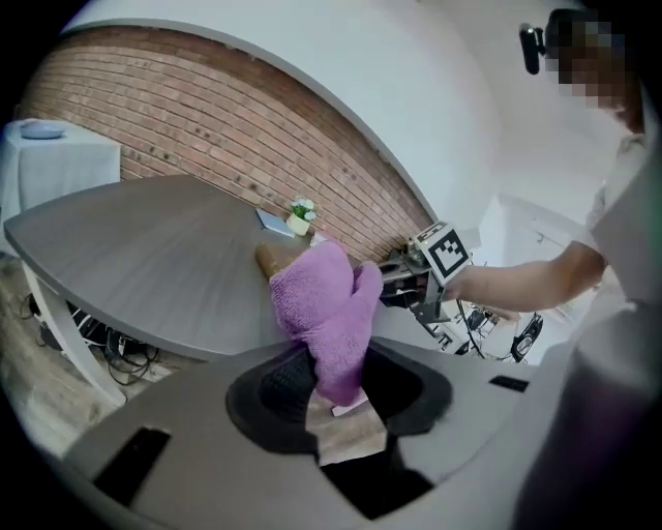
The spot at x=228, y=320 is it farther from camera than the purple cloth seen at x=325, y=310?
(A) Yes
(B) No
A
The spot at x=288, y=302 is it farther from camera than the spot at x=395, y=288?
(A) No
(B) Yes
A
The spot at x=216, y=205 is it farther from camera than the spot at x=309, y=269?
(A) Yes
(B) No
A
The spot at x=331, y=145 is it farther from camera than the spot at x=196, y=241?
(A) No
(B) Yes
B
